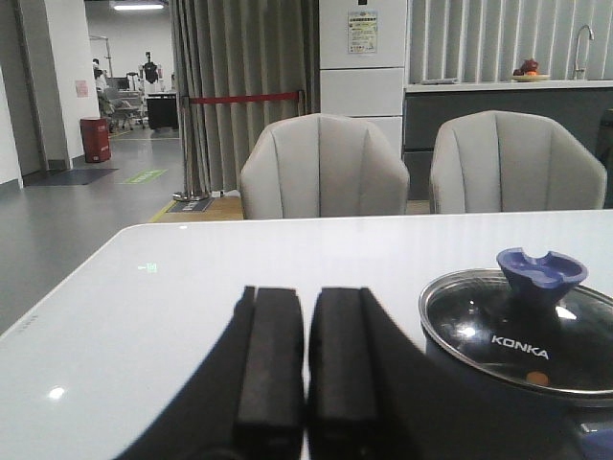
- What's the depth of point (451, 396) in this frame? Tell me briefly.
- Estimated at 7.9 centimeters.
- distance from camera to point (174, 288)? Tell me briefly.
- Roughly 64.6 centimeters.
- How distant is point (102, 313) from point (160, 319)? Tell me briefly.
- About 7.5 centimeters apart.
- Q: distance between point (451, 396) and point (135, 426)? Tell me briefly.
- ~38.6 centimeters
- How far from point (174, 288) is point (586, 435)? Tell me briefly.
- About 50.9 centimeters apart.
